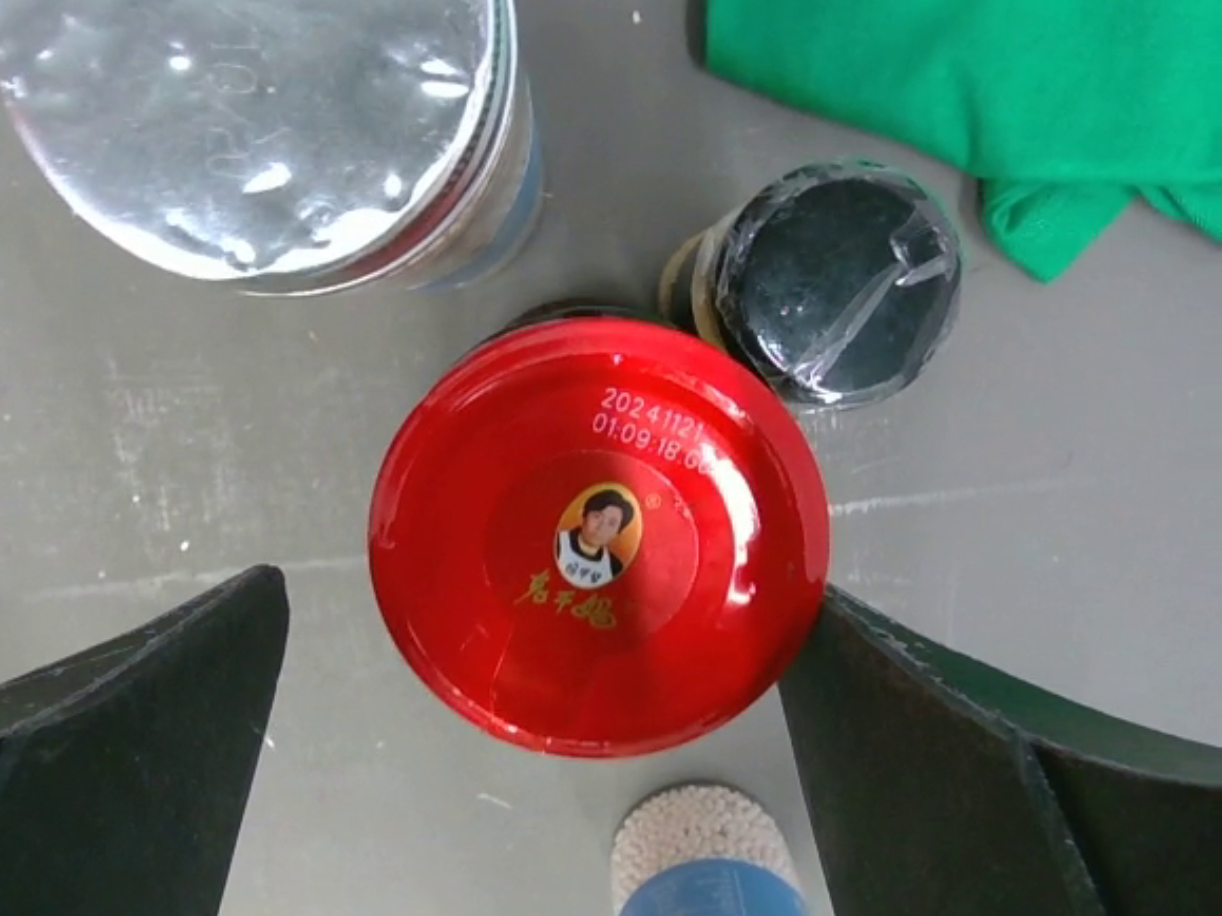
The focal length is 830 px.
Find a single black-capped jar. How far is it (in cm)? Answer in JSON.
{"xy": [832, 275], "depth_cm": 13.3}
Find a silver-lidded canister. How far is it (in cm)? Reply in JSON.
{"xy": [262, 106], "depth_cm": 9.0}
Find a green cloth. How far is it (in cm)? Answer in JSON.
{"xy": [927, 64], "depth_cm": 20.8}
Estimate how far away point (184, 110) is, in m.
0.090
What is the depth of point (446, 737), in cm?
27.4
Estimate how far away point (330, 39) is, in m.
0.088
